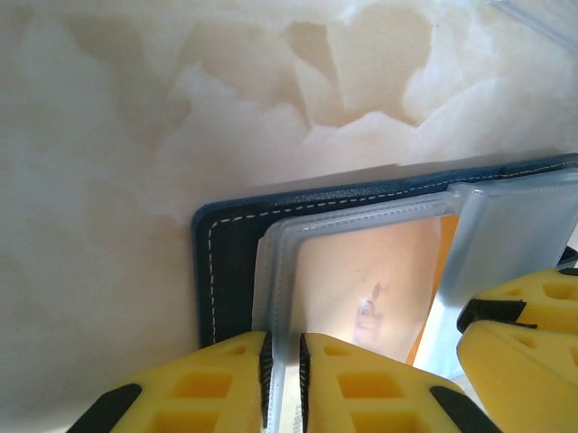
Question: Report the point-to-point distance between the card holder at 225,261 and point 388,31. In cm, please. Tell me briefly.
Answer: A straight line from the card holder at 225,261 to point 388,31 would be 6.2 cm long.

